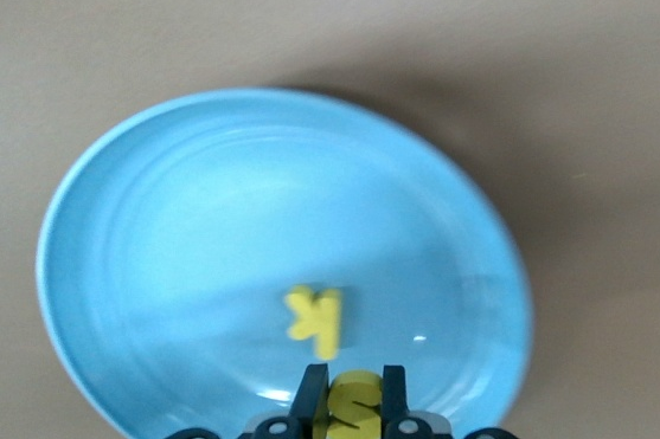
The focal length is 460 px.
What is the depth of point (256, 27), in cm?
16.4
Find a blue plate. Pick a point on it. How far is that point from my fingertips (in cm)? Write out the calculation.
Where the fingertips would meet: pixel (354, 391), depth ≈ 16.4 cm
Blue plate: pixel (219, 200), depth ≈ 18.4 cm
Ahead = object depth - fingertip depth = 18.4 - 16.4 = 2.0 cm
Right of the fingertips ≈ -5.5 cm
Down from the fingertips ≈ -6.9 cm
Total distance = √(ahead² + right² + down²) = √(2.0² + (-5.5)² + (-6.9)²) = 9.0 cm
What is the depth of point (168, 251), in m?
0.192
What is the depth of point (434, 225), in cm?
17.4
